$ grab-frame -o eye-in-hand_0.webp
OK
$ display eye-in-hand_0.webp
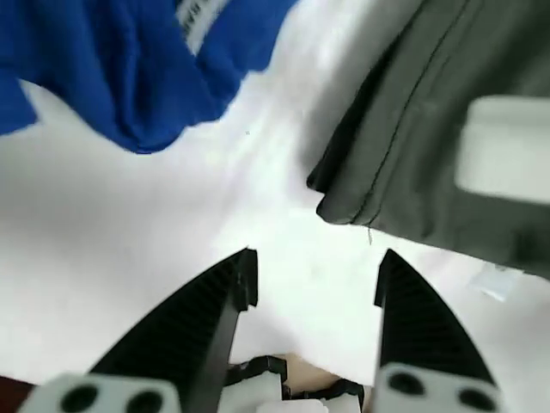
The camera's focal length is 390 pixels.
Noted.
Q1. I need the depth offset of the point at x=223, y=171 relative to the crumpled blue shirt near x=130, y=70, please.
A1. 5.1 cm.

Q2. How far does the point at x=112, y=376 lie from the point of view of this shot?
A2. 8.0 cm.

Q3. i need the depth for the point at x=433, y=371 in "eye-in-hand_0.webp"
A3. 7.9 cm.

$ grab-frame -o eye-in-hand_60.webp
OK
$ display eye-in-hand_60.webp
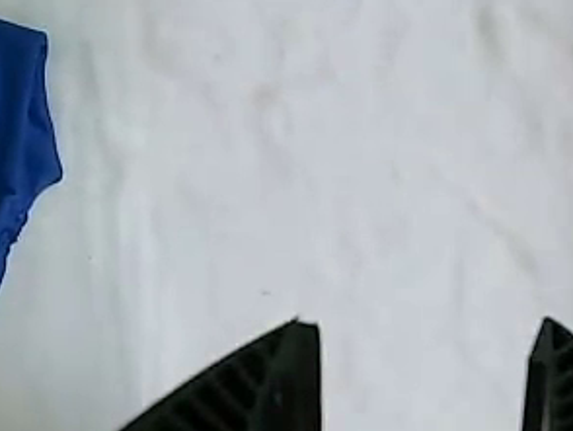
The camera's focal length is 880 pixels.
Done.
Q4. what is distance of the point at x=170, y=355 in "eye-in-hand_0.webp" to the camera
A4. 8.6 cm.

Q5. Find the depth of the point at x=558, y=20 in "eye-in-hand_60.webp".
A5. 23.8 cm.

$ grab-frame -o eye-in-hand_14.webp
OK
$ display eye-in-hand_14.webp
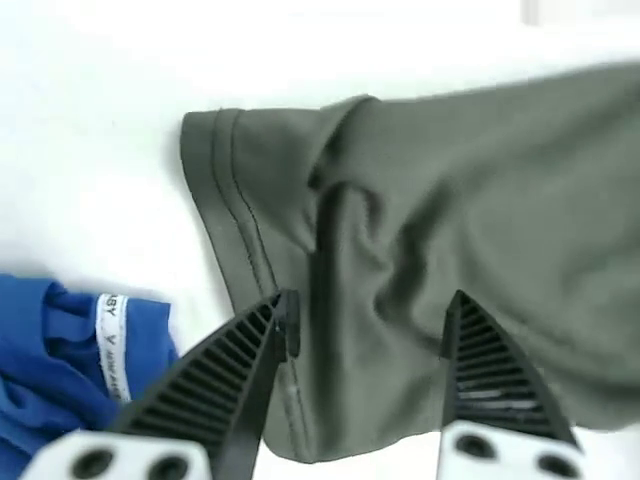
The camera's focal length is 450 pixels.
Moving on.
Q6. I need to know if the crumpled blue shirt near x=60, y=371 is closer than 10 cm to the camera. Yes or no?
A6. No.

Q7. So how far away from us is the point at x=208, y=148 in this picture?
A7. 16.2 cm.

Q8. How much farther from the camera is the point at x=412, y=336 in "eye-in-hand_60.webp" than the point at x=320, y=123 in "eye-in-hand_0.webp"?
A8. 11.6 cm.

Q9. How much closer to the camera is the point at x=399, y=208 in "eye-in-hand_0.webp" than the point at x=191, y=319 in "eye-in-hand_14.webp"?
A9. 5.3 cm.

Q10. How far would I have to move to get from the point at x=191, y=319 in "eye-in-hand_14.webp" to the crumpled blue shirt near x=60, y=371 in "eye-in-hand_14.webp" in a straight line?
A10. 5.5 cm.

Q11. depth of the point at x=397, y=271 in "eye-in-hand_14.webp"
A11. 18.1 cm.

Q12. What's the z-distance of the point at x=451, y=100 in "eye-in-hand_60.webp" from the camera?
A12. 24.6 cm.

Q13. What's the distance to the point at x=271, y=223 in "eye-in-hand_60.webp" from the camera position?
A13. 26.0 cm.

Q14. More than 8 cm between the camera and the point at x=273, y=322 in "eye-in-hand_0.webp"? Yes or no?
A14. Yes.

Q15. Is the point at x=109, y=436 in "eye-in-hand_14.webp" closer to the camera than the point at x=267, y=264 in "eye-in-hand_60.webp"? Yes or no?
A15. Yes.

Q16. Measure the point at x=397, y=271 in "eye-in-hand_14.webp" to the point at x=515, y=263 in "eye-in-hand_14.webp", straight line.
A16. 4.8 cm.

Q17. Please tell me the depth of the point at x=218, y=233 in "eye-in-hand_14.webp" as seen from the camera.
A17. 17.6 cm.

